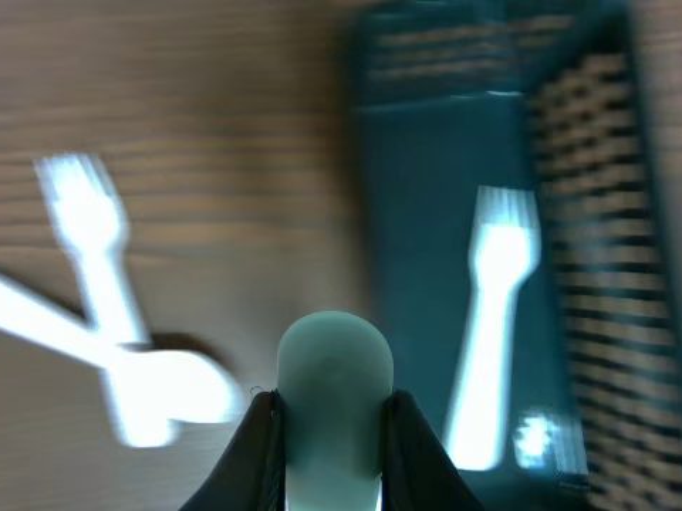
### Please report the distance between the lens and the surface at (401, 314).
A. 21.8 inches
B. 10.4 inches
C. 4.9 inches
B

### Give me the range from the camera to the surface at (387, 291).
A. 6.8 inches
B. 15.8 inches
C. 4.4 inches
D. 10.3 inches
D

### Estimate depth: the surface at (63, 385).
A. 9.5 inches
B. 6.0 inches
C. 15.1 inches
A

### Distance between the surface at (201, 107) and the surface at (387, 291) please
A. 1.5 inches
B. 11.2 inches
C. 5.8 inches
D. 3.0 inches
C

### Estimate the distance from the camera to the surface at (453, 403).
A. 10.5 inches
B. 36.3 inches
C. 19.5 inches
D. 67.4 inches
A

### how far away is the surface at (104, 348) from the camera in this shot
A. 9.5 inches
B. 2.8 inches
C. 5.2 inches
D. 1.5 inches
A

